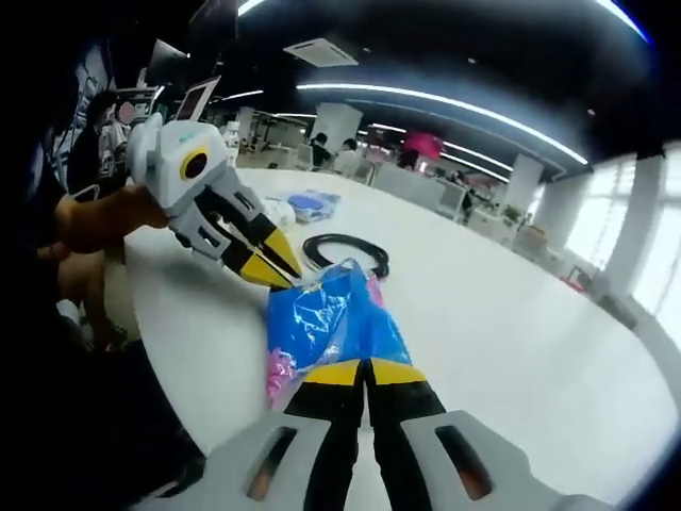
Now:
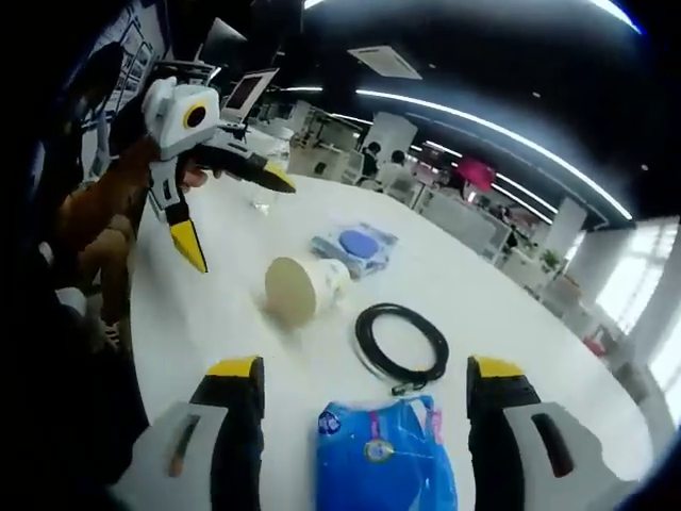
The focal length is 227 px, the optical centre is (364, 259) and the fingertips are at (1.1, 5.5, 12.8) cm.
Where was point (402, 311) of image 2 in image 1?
[346, 239]
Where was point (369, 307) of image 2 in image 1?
[314, 236]
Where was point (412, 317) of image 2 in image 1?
[356, 243]
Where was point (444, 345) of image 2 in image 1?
[385, 256]
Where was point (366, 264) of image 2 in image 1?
[311, 213]
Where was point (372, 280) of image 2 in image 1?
[318, 224]
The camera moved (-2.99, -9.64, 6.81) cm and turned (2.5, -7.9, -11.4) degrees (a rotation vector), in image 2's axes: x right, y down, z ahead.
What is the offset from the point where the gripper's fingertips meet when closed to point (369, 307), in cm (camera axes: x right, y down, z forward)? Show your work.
In image 1: (314, 236)
Lens distortion: small
With the camera's turn undone = (314, 236) rotated by (-2.5, 7.9, 11.4) degrees = (350, 240)
Parallax in y = 240 - 307 = -67 px
Pixels from centre = 240 - 259 = -19 px
Depth = (focal length * move down - pixels from centre * move ahead) / parallax = (227 * (-9.64) - (-19) * 6.81) / (-67) = (-2188.28 - (-129.39)) / (-67) = -2058.89 / (-67) = 30.7 cm
Right of the camera = (x - centre x) * depth / focal length = (369 - 364) * 30.7 / 227 = 0.7 cm
Down from the camera = (y - centre y) * depth / focal length = (307 - 259) * 30.7 / 227 = 6.5 cm
From the fingertips = (right, down, depth) - fingertips = (0.7, 6.5, 30.7) - (1.1, 5.5, 12.8) = (-0.4, 1.0, 17.9) cm
Between the fingers? no
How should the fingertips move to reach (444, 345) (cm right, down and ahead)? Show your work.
In image 1: (385, 256)
Lens distortion: too large to triangulate
Depth: about 28.2 cm
Right of the camera: about 10.9 cm
Down from the camera: about 11.9 cm
From the fingertips = (right, down, depth) - fingertips = (10.9, 11.9, 28.2) - (1.1, 5.5, 12.8) = (9.8, 6.4, 15.4) cm
Between the fingers? no
